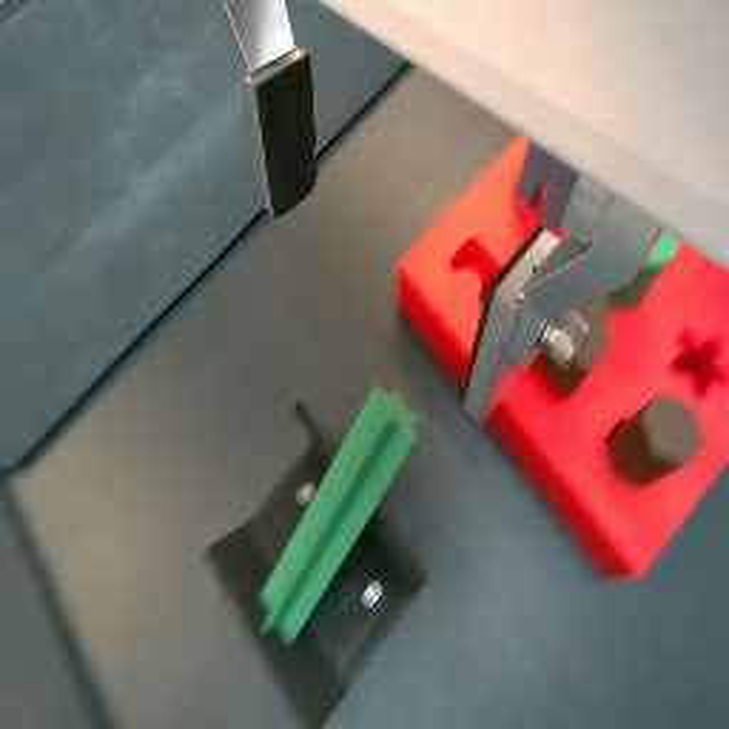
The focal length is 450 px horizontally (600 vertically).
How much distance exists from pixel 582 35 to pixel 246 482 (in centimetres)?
34.6

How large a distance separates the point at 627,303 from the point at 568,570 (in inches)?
5.96

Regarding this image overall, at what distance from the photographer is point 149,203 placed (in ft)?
1.293

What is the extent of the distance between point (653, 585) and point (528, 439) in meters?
0.121

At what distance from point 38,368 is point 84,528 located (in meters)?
0.111

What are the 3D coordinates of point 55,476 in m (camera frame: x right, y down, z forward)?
(-0.264, 0.074, 0.387)

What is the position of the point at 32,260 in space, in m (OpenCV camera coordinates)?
(-0.271, -0.065, 0.369)

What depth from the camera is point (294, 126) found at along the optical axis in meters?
0.133

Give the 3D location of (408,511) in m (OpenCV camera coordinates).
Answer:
(0.041, 0.086, 0.347)

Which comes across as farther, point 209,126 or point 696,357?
point 209,126

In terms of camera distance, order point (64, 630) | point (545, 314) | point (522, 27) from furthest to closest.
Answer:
point (64, 630)
point (545, 314)
point (522, 27)

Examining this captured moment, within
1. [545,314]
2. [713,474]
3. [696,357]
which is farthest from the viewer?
[696,357]

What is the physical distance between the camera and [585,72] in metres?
0.065

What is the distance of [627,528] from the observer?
0.282 m

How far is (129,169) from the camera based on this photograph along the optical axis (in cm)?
38.5

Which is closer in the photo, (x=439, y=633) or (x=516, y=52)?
(x=516, y=52)

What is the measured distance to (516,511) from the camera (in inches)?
13.34

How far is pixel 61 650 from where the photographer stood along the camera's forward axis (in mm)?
336

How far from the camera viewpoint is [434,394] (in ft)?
1.217

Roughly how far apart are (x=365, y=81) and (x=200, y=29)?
16.0 cm

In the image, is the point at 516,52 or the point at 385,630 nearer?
the point at 516,52

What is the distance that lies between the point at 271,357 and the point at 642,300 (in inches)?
11.60

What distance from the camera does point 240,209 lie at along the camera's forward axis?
0.424 meters
